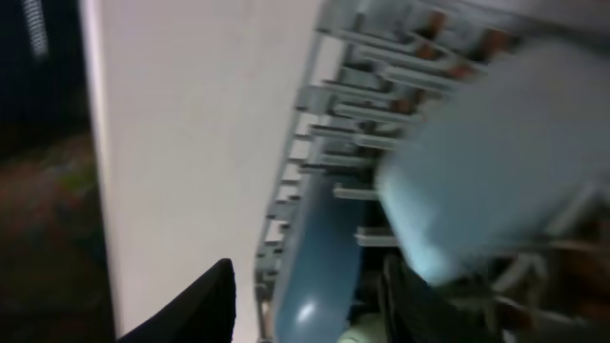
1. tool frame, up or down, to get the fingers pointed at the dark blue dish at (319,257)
Down
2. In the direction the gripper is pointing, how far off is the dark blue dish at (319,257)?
134 millimetres
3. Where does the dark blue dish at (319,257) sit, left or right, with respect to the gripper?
Right
